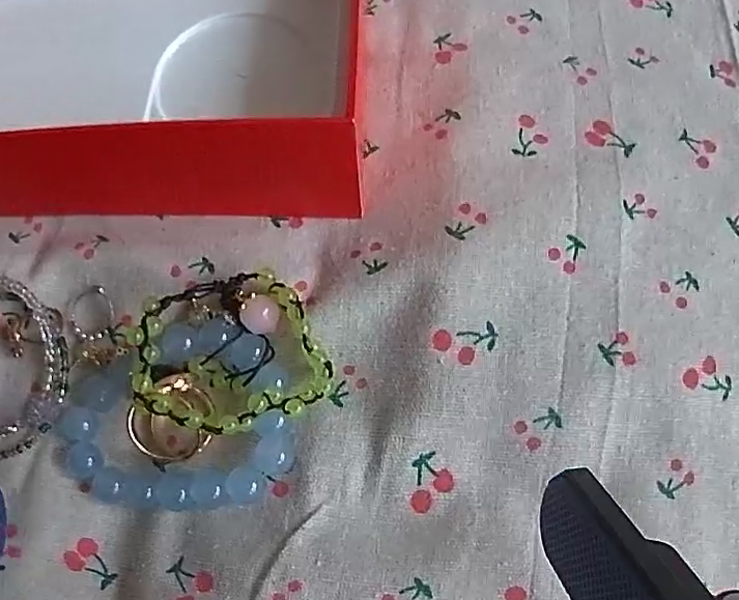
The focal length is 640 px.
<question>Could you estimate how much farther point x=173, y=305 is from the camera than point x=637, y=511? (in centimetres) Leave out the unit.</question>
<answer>2.9</answer>
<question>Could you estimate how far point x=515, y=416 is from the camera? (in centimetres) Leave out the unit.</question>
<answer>18.0</answer>
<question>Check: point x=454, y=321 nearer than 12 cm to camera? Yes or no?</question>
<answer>no</answer>
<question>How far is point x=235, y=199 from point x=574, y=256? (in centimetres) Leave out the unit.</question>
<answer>10.9</answer>
